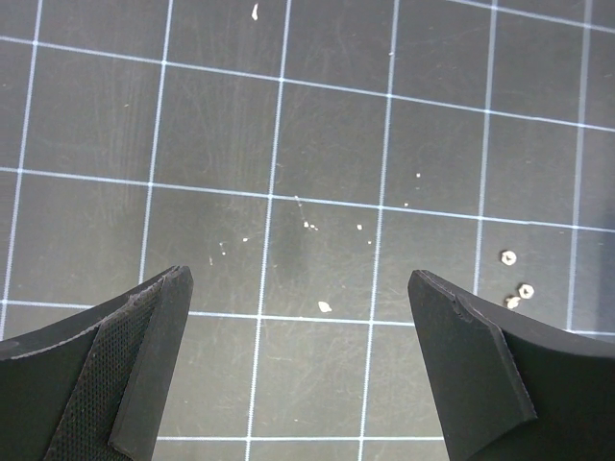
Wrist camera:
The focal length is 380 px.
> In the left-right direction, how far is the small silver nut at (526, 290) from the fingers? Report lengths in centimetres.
Best guess: 22.3 cm to the right.
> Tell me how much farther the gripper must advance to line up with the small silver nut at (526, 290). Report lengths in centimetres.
Something like 11.2 cm.
